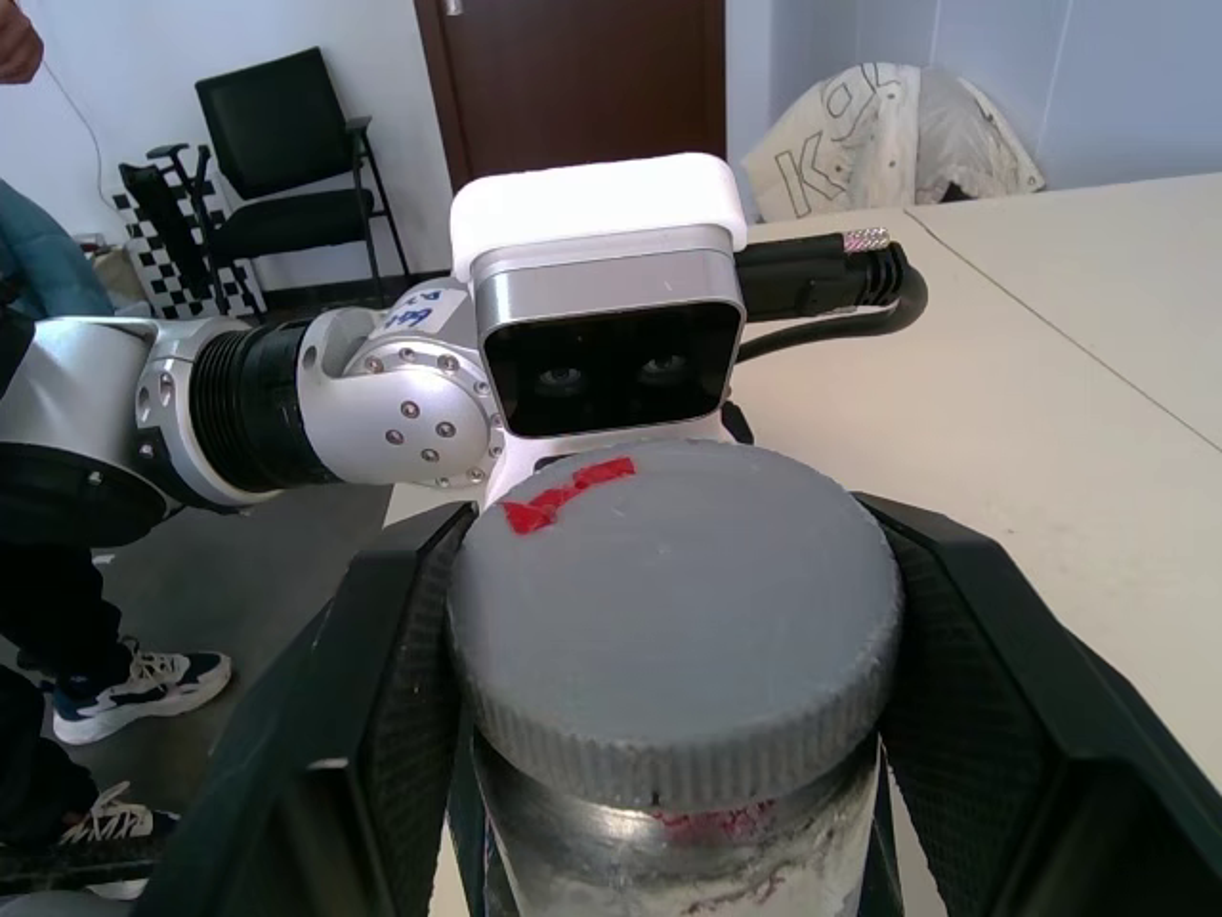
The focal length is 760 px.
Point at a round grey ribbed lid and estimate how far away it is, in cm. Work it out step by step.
Position in the image: (676, 648)
Edge pixels: (453, 626), (898, 626)
Span in pixels = 898 - 453 = 445 px
True span: about 4.4 cm
Depth = focal length * true span / span in pixels = 760 * 4.4 / 445 = 7.5 cm
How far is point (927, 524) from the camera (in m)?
0.084
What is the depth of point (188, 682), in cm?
127.7
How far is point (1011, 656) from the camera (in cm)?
6.3
